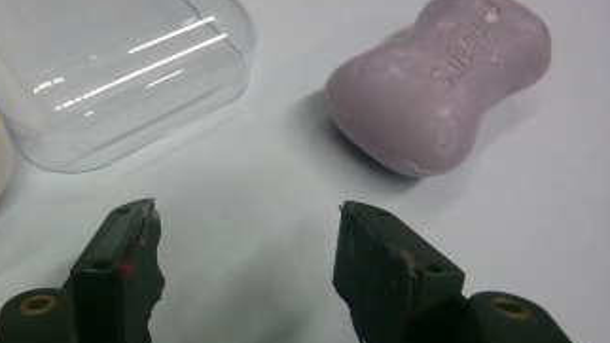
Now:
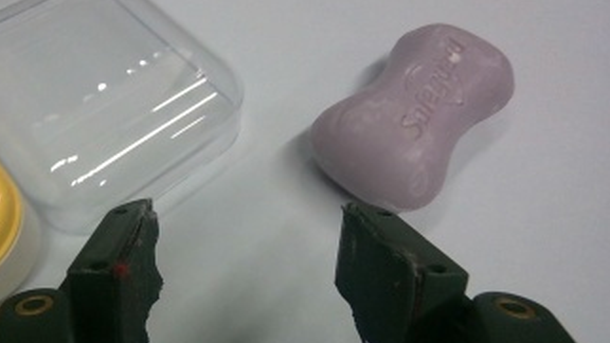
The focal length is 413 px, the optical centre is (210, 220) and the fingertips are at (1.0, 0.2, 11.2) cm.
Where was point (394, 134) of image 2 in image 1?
[423, 84]
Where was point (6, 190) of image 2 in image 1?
out of view
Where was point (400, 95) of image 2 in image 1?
[431, 47]
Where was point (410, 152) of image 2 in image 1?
[439, 105]
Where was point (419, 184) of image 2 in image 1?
[447, 142]
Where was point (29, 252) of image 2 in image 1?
out of view
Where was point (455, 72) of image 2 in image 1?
[491, 32]
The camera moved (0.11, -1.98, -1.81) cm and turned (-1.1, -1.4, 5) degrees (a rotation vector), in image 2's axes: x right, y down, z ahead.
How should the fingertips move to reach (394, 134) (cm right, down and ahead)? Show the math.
Match in image 1: (423, 84)
Lens distortion: small
Without the rotation = (423, 84) rotated by (1.1, 1.4, -5) degrees = (424, 54)
Disparity in y = 54 - 134 = -80 px
Pixels from centre = 54 - 220 = -166 px
Depth = (focal length * move down - pixels from centre * move ahead) / disparity = (413 * (-1.98) - (-166) * (-1.81)) / (-80) = (-817.74 - 300.46) / (-80) = -1118.2 / (-80) = 14.0 cm
Right of the camera = (x - centre x) * depth / focal length = (394 - 210) * 14.0 / 413 = 6.2 cm
Down from the camera = (y - centre y) * depth / focal length = (134 - 220) * 14.0 / 413 = -2.9 cm
From the fingertips = (right, down, depth) - fingertips = (6.2, -2.9, 14.0) - (1.0, 0.2, 11.2) = (5.2, -3.1, 2.8) cm
Would closing now pinch that exact spot? no
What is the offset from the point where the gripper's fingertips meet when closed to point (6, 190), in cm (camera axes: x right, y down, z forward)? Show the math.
Match in image 1: out of view, so can't triangulate
Estimated depth ≈ 12.3 cm
Right of the camera = (x - centre x) * depth / focal length = (6 - 210) * 12.3 / 413 = -6.1 cm
Down from the camera = (y - centre y) * depth / focal length = (190 - 220) * 12.3 / 413 = -0.9 cm
From the fingertips = (right, down, depth) - fingertips = (-6.1, -0.9, 12.3) - (1.0, 0.2, 11.2) = (-7.1, -1.1, 1.1) cm
Would closing now pinch that exact spot? no
